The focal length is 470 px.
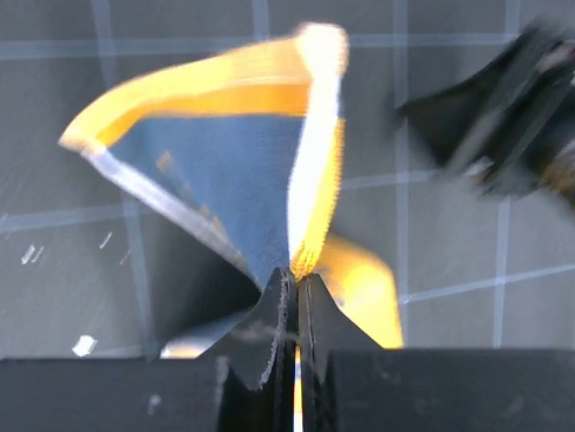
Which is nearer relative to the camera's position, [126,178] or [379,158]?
[126,178]

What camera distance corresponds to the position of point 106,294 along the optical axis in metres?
0.339

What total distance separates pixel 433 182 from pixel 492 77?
134 mm

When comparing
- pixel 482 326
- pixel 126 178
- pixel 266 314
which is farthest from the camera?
pixel 482 326

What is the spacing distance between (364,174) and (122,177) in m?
0.182

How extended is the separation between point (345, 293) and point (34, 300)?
21.8 centimetres

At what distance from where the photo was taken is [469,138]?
0.273 metres

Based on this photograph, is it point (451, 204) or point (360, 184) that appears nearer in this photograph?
point (360, 184)

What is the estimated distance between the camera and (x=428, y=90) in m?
0.371

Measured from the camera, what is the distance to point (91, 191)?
0.322 meters

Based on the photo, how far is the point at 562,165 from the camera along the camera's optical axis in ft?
0.799

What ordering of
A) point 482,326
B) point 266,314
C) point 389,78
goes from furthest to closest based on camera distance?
point 482,326
point 389,78
point 266,314

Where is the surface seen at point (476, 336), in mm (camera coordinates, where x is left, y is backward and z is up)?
(-183, -437, -117)

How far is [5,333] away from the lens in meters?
0.326

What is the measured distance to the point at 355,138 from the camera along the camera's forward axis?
364 millimetres

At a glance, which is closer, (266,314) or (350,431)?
(350,431)

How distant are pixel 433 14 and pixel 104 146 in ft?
0.868

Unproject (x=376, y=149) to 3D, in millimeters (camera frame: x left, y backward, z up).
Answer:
(-71, -370, 53)

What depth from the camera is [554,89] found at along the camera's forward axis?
23.8cm

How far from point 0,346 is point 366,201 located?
0.288m

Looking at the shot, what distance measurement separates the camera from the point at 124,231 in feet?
1.094

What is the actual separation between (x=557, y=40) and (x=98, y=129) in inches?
10.72

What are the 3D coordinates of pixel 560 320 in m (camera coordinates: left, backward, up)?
(-0.282, -0.461, -0.108)
